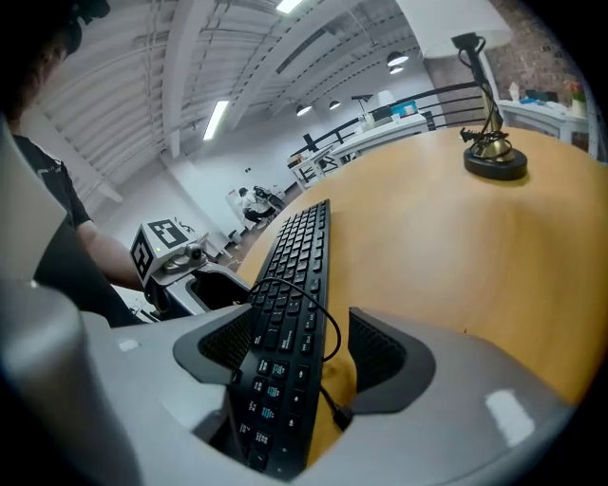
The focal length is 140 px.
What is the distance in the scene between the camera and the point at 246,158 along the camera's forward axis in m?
4.05

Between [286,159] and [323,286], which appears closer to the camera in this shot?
[323,286]

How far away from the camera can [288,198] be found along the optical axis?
428.1 centimetres

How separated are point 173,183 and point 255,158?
2.56m

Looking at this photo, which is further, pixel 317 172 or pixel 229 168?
pixel 229 168

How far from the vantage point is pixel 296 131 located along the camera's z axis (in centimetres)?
506.2

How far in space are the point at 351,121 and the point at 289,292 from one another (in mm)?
3186

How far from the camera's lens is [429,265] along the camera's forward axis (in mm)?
113

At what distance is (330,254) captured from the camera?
0.22 metres

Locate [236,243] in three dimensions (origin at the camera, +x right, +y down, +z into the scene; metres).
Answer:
(-1.770, 0.160, 3.766)

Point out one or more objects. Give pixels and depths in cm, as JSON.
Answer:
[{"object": "keyboard", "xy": [302, 252], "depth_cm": 23.6}]

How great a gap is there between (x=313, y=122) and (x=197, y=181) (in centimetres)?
558.5

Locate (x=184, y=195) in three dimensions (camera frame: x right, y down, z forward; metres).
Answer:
(-2.907, -1.076, 2.965)

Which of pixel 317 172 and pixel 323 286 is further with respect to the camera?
pixel 317 172

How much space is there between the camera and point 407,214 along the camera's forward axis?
181 mm

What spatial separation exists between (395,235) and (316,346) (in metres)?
0.16

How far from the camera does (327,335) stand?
0.13m

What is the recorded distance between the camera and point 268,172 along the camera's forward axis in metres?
4.57
